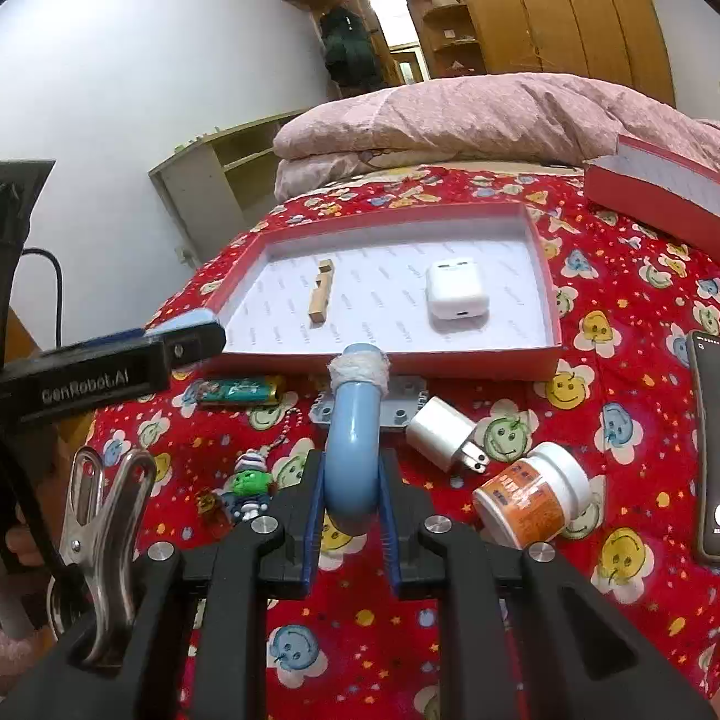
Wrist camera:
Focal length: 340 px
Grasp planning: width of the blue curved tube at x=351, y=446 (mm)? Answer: 18 mm
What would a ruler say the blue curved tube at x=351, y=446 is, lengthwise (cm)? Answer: 5.6 cm
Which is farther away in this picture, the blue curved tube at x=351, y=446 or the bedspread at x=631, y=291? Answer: The bedspread
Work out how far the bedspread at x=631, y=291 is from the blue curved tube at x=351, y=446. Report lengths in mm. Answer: 251 mm
